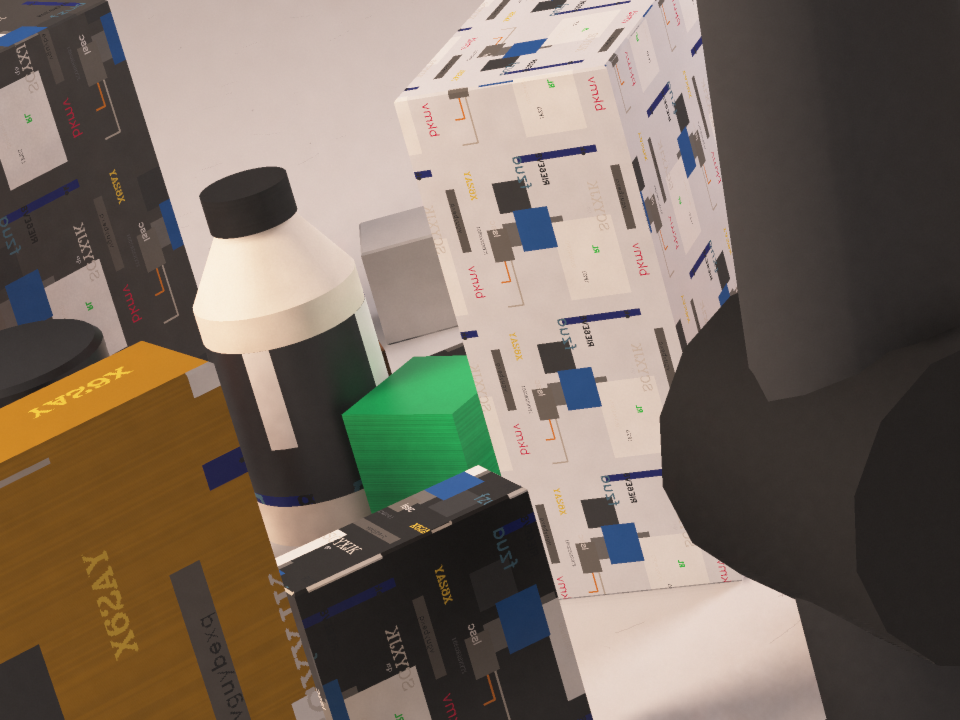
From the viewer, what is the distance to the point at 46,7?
4.345 feet

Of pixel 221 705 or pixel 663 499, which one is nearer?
pixel 221 705

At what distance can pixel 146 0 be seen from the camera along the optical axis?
200.9 centimetres

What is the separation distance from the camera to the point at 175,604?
0.882 m

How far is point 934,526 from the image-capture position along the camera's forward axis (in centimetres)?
84.1

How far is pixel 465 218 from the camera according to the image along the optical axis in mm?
1099

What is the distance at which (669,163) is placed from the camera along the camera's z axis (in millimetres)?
1106

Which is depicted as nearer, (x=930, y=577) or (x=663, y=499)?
(x=930, y=577)

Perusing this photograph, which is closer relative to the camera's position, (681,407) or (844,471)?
(844,471)

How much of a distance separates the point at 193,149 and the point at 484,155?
0.643m

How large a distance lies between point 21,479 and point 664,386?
29.7 cm

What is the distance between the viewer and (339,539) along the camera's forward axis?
100.2 cm

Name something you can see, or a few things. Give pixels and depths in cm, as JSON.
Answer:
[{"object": "bottle", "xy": [287, 352], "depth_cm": 121.2}, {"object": "box", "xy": [579, 260], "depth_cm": 109.4}]

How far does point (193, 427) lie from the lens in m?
0.877

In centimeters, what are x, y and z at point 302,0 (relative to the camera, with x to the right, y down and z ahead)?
(-9.2, -18.6, 191.9)

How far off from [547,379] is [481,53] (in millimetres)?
100

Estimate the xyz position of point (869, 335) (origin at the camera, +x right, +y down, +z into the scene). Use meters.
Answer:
(0.089, -0.006, 0.844)

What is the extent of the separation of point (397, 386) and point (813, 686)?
23.3 centimetres
